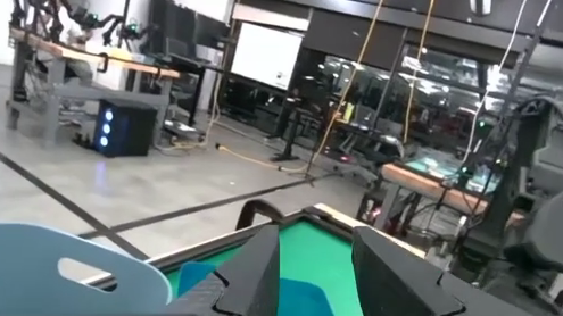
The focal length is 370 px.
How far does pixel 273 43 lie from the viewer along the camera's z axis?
16.997 ft

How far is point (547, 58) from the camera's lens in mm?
3855

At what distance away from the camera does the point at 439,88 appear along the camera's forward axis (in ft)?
14.08

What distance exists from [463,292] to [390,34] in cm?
486.4

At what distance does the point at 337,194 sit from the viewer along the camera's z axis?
396.6 centimetres

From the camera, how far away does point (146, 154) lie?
3.41m

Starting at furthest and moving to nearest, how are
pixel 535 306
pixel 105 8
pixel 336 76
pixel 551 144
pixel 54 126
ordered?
pixel 336 76 > pixel 105 8 > pixel 54 126 > pixel 551 144 > pixel 535 306

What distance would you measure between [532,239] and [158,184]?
283.7 centimetres

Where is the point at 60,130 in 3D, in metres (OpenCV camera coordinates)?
(-2.029, -0.254, 3.394)

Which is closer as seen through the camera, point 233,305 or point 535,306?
point 233,305

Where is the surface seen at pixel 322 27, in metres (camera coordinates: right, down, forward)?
(0.535, -1.688, 4.886)

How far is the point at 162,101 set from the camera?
138.53 inches

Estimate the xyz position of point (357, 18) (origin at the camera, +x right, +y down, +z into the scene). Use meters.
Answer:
(0.951, -1.728, 4.674)

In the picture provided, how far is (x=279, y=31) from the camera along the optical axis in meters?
5.14

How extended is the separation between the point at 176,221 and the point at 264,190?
120.0 cm

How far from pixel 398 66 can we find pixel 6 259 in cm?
460.7

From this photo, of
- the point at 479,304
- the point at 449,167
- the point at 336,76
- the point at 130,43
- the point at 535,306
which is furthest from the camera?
the point at 336,76

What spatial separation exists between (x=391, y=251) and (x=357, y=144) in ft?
14.29

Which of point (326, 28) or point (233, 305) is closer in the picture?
point (233, 305)

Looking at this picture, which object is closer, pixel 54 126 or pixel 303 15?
pixel 54 126

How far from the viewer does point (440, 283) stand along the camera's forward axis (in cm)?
6.9

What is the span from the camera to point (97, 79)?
11.018ft

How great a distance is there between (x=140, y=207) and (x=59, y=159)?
0.87 m
